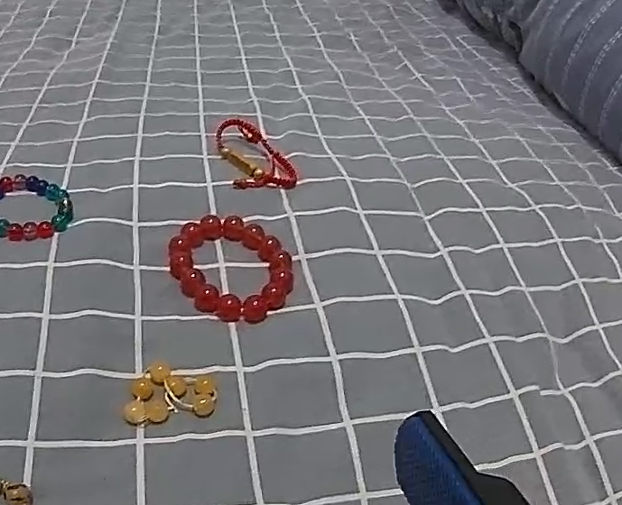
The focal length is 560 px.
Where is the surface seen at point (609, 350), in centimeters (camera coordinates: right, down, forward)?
(19.7, 6.0, 32.0)

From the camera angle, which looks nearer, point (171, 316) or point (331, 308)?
point (171, 316)

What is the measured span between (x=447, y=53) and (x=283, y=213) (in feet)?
1.481

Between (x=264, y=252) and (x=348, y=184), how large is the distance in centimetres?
10.1

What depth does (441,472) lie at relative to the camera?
9.7cm

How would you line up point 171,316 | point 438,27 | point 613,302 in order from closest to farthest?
point 171,316 < point 613,302 < point 438,27

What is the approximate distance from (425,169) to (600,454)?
0.251 meters

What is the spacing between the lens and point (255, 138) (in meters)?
0.410

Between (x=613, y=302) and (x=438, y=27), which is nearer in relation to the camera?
(x=613, y=302)

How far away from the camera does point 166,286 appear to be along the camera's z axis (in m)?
0.296

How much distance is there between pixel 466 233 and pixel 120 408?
0.254m

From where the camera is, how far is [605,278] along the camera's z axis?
36.5 cm

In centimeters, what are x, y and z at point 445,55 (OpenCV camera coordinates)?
(18.4, -25.1, 68.0)

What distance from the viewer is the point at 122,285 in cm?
28.8

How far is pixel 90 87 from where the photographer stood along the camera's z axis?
475 mm

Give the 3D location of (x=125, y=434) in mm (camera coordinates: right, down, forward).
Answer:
(-79, 81, 226)

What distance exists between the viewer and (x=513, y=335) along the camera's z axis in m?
0.316

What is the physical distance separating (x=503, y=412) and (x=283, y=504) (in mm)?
128

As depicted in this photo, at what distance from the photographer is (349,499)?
22.7 cm

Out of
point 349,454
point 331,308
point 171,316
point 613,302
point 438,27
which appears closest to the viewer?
point 349,454

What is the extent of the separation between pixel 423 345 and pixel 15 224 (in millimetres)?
248

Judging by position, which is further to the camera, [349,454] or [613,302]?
[613,302]

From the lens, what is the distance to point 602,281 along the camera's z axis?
0.362 metres
